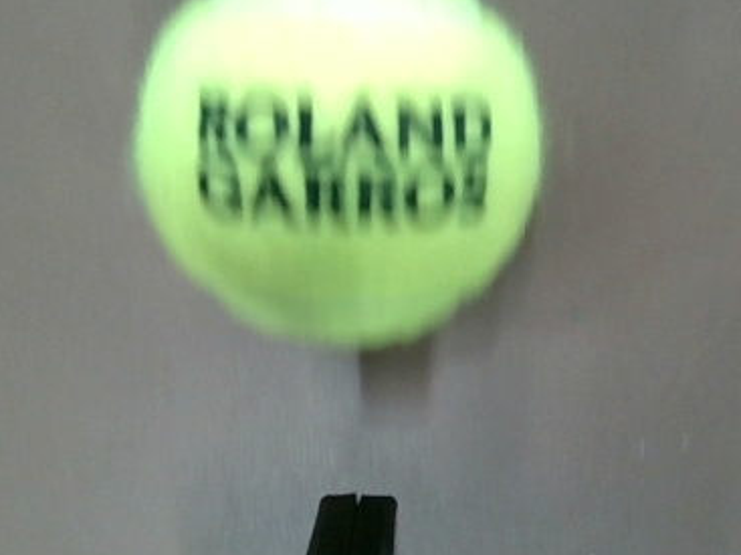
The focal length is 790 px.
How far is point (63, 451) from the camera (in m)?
0.188
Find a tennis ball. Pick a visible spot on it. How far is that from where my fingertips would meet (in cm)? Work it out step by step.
Where the fingertips would meet: pixel (358, 542), depth ≈ 16.4 cm
Tennis ball: pixel (336, 142), depth ≈ 11.0 cm
Ahead = object depth - fingertip depth = 11.0 - 16.4 = -5.4 cm
Right of the fingertips ≈ 0.0 cm
Down from the fingertips ≈ -7.7 cm
Straight-line distance = √(ahead² + right² + down²) = √((-5.4)² + 0.0² + (-7.7)²) = 9.4 cm
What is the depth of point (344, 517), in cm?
15.0
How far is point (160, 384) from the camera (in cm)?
18.4
